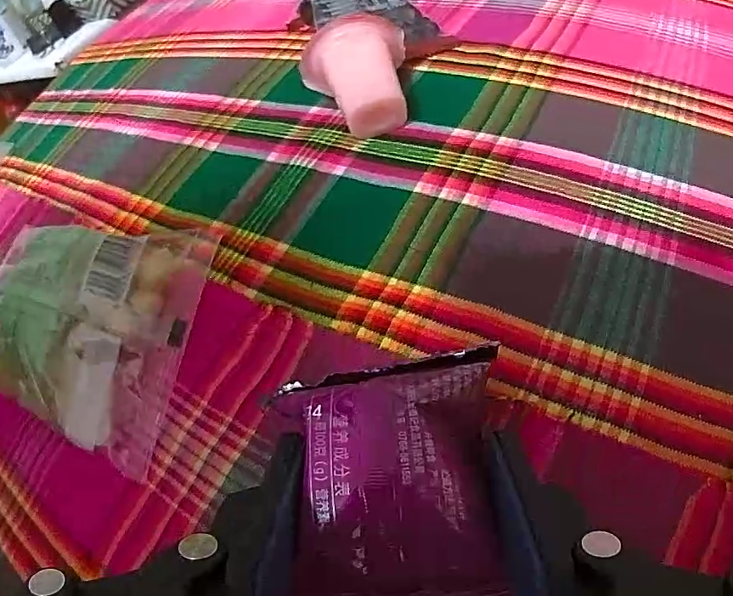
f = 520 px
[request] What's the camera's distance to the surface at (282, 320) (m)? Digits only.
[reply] 0.169
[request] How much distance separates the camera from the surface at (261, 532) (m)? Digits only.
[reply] 0.081
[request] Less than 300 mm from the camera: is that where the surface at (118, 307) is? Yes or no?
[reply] yes
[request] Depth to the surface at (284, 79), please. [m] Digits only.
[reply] 0.260
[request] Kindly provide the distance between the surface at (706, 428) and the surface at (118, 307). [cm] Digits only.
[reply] 17.9
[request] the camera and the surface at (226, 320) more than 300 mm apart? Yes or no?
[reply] no
